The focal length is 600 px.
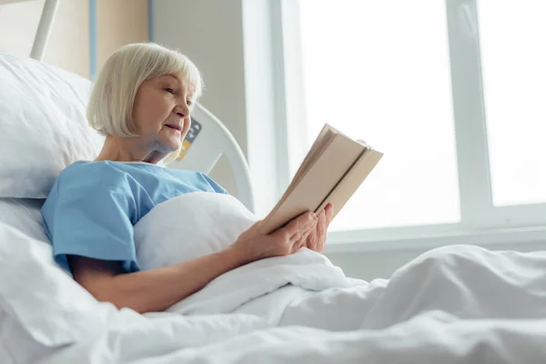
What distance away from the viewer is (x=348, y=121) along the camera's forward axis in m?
2.31

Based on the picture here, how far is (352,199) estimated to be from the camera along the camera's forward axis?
2275mm

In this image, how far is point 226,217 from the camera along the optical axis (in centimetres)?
104

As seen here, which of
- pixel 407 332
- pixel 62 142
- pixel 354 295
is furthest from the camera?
pixel 62 142

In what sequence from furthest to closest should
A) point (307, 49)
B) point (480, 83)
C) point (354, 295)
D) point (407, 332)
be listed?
point (307, 49), point (480, 83), point (354, 295), point (407, 332)

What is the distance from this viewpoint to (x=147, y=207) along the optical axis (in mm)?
1098

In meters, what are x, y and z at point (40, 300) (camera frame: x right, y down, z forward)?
(-0.26, 0.13, 0.67)

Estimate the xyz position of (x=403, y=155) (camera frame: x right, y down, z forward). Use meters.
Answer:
(0.48, -0.10, 2.20)

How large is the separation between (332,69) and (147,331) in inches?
73.2

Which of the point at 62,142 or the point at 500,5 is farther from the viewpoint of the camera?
the point at 500,5

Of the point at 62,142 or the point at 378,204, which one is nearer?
the point at 62,142

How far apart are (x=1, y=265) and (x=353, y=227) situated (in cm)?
167

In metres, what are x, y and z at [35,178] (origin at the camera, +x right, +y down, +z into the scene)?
(-0.44, -0.01, 1.12)

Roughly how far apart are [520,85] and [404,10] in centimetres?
51

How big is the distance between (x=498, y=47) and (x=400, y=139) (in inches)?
17.9

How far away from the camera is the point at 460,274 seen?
0.66 meters

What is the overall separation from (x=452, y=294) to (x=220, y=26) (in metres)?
1.80

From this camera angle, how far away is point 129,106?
47.7 inches

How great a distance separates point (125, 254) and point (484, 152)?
1416 mm

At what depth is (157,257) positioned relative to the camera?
0.98 meters

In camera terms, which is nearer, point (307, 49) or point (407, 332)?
point (407, 332)

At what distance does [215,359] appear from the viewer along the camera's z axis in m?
0.44

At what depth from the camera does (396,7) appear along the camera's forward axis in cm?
224
